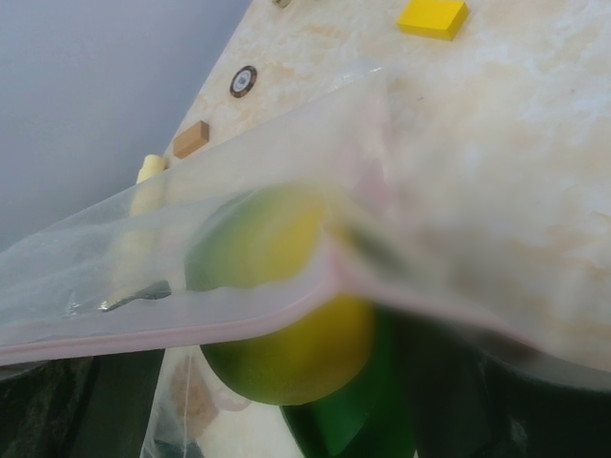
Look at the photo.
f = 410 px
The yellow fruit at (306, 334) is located 0.04m from the end effector's fingertips.
